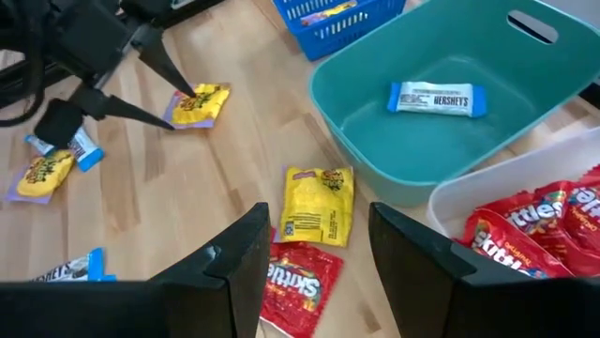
To bring the teal bin at 453,42 to the yellow packet at 320,189, is the motion to the right or to the left in the image?
Left.
State whether the teal bin at 453,42 lies to the right or left of the red candy packet at 305,268 as seen in the image.
Right.
For the red candy packet at 305,268 to reach the location of the blue-white packet at 457,99, what distances along the camera's left/right, up/down and forward/back are needed? No need to be exact.
148 mm right, 152 mm up, 36 mm forward.
On screen, is the teal bin at 453,42 positioned down or up compared with the red candy packet at 305,268?
Up.
